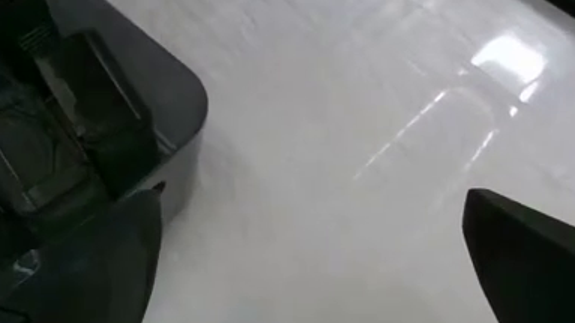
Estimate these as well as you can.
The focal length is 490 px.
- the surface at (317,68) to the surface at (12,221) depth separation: 15.0cm
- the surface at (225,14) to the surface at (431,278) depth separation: 7.3cm
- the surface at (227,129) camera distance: 30.1cm
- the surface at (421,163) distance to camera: 30.4cm
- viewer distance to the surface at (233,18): 34.3cm
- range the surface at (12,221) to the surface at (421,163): 22.3cm
